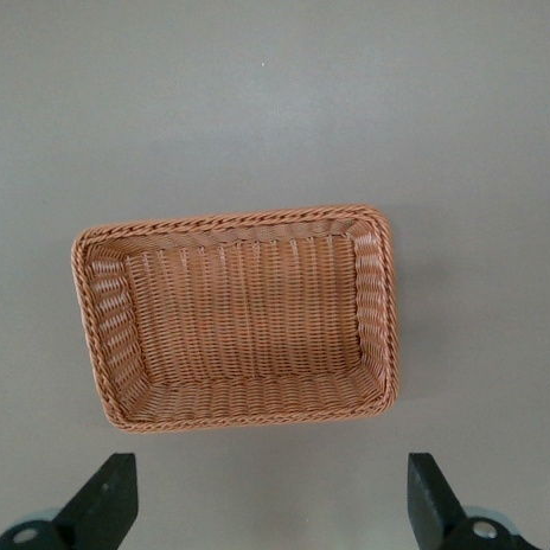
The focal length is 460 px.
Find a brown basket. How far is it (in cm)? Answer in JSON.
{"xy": [244, 319], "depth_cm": 56.3}
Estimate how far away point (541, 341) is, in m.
0.57
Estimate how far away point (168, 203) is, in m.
0.54
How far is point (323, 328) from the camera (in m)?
0.57
